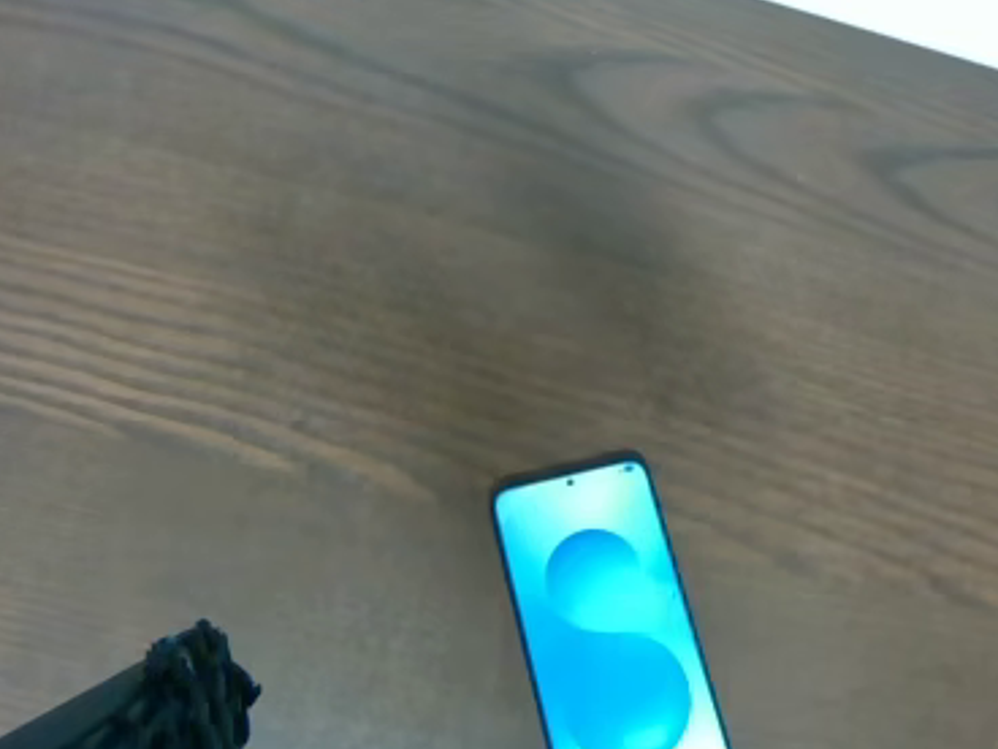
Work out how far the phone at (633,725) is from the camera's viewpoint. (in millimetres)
371
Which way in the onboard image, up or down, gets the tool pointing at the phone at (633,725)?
down
